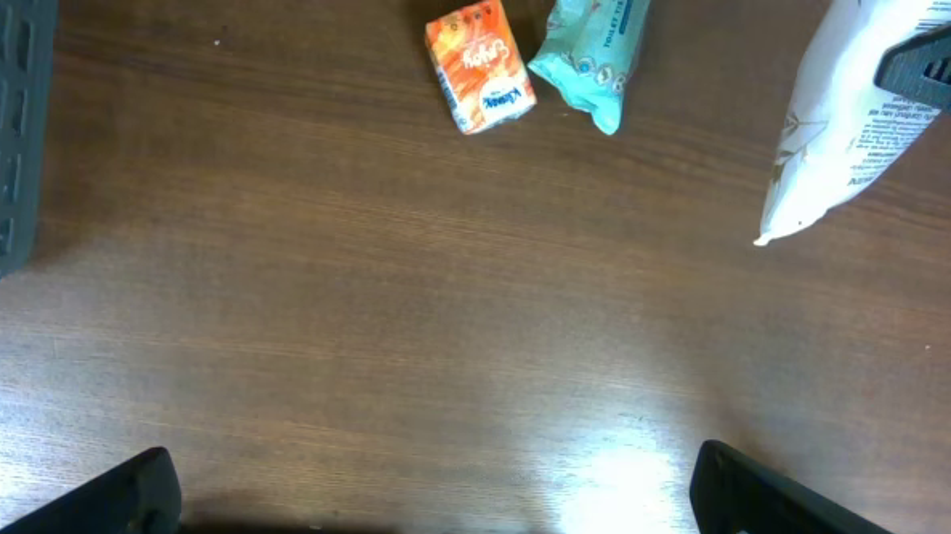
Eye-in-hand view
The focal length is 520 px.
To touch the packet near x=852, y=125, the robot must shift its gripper 0.195m right, 0.035m up and 0.182m forward.
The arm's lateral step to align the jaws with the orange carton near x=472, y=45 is 0.022m right.
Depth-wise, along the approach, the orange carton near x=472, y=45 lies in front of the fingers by 0.306m.
